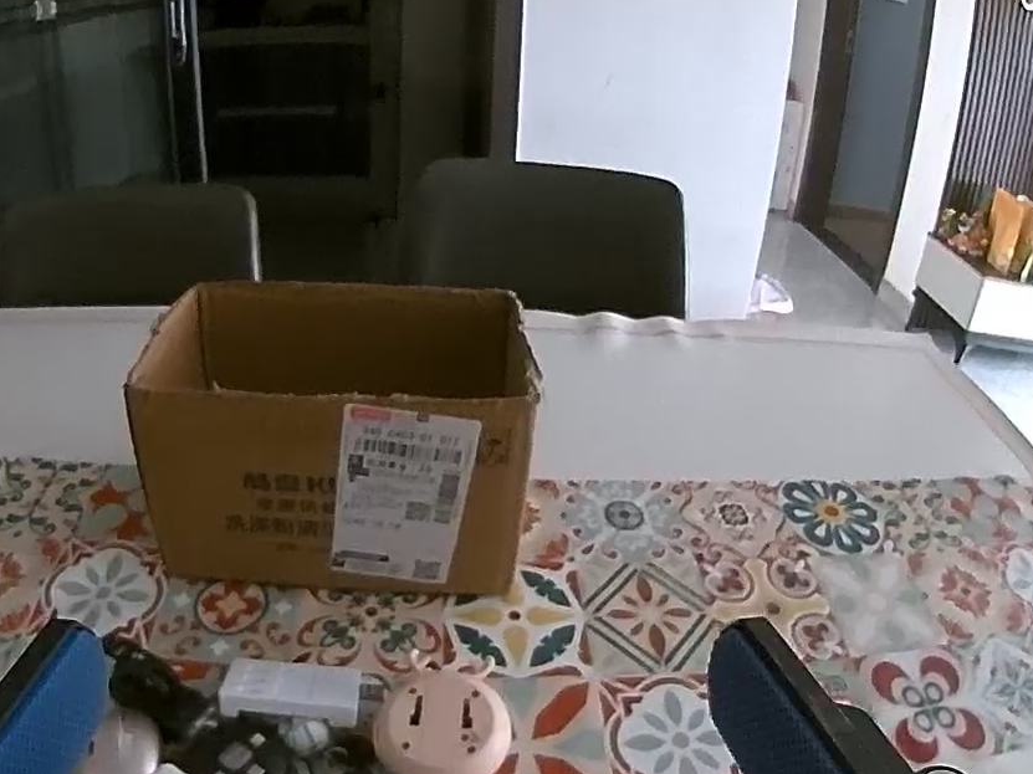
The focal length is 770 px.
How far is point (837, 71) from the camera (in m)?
3.125
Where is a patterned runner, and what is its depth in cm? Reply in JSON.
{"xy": [832, 550], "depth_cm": 52.3}
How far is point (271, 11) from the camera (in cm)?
165.7
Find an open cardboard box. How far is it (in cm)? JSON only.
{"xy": [332, 468], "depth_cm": 44.0}
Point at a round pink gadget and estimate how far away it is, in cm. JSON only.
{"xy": [441, 729], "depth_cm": 37.1}
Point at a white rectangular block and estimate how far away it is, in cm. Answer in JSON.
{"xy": [291, 685], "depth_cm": 40.5}
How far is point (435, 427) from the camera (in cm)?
42.0
